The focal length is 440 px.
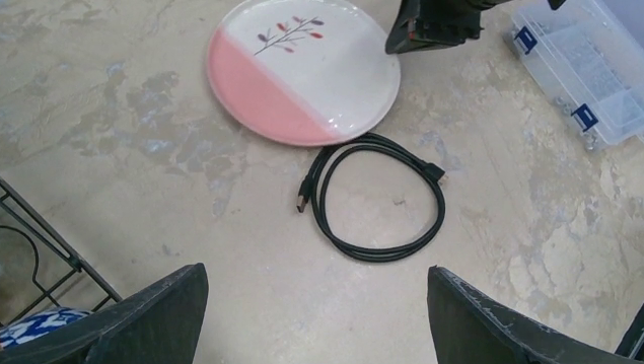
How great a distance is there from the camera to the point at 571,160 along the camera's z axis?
19.73 inches

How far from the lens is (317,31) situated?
0.520 m

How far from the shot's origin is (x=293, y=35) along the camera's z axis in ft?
1.681

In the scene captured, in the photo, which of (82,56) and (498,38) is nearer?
(82,56)

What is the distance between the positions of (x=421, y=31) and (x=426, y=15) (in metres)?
0.015

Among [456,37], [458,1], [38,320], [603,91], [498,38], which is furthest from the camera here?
[498,38]

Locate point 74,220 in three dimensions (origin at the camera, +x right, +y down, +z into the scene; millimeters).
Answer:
(-219, 35, 392)

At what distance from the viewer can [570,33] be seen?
0.529 meters

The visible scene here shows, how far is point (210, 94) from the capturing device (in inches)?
18.37

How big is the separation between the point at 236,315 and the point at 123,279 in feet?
0.335

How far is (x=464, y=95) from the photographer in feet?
1.700

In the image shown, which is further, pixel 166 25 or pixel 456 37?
pixel 166 25

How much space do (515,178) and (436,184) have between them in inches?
3.95

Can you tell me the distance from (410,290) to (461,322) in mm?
317

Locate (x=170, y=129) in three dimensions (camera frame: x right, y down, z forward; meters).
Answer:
(-0.150, -0.052, 0.443)

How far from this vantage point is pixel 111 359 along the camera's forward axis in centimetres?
8.4

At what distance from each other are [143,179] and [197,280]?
0.311 metres

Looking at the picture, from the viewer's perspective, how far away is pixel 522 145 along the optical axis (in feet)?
1.640

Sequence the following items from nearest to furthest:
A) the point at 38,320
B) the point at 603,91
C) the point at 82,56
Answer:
the point at 38,320 → the point at 82,56 → the point at 603,91

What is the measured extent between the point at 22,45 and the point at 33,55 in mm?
17

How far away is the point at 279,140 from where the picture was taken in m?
0.447

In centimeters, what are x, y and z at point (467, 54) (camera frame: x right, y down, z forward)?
(18.1, -15.9, 54.6)
